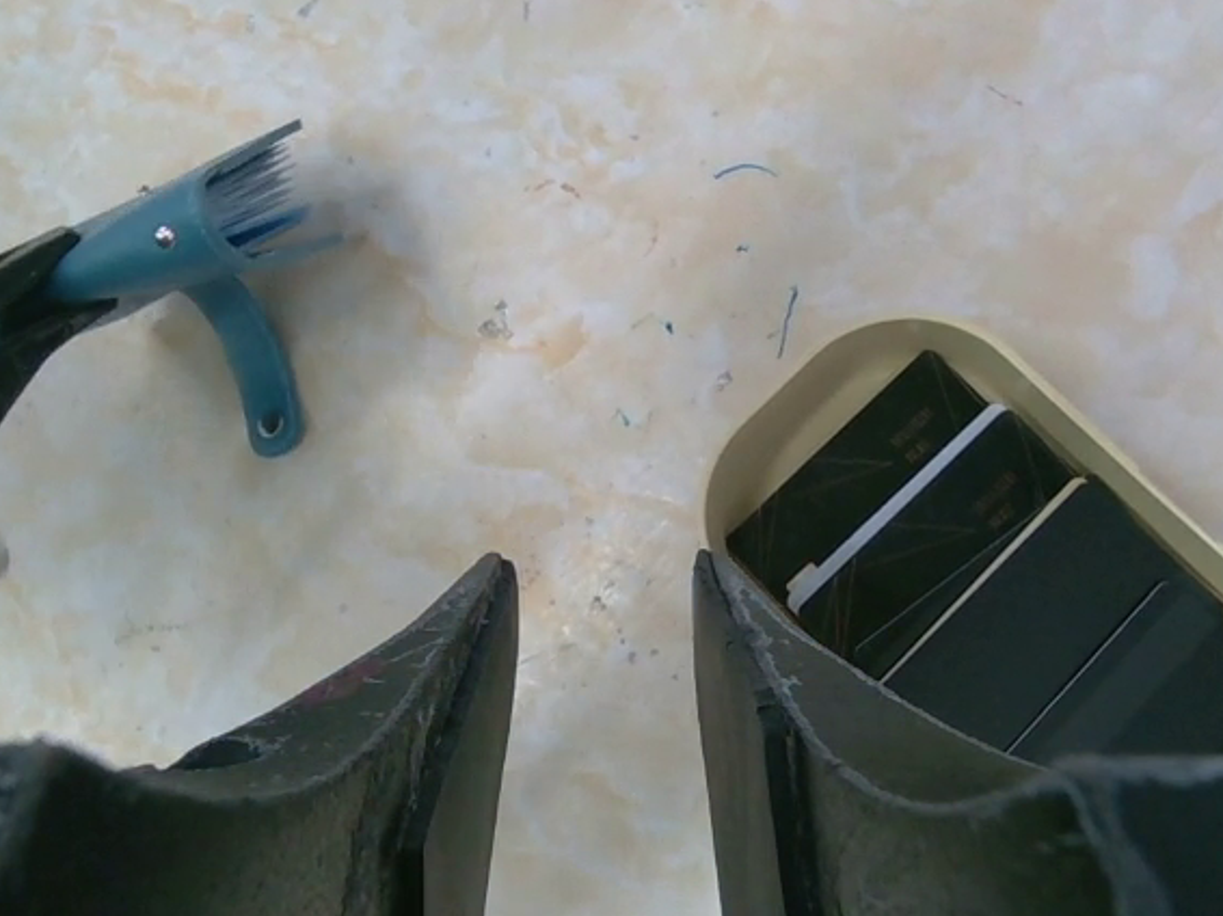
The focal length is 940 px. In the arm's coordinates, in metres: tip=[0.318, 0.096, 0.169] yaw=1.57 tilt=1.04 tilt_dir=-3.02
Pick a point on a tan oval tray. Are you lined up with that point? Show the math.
Tan oval tray: at (815, 383)
Where the gripper would land if lowered vertically: (714, 583)
Offset right in the picture ≈ 0.034 m
Offset up in the picture ≈ 0.057 m
Picture right, in the arm's axes = (cos(yaw), sin(yaw)) = (cos(1.57), sin(1.57)) = (0.001, 1.000)
Picture up, in the arm's axes = (-sin(yaw), cos(yaw)) = (-1.000, 0.001)
Move = offset right × picture right + offset up × picture up = 0.034 × (0.001, 1.000) + 0.057 × (-1.000, 0.001) = (-0.057, 0.034) m
New position = tip + move = (0.318, 0.096) + (-0.057, 0.034) = (0.261, 0.130) m
Length of the move = √((-0.057)² + 0.034²) = 0.066 m
Lined up (within 0.02 m)? 0.066 ≥ 0.02, so no
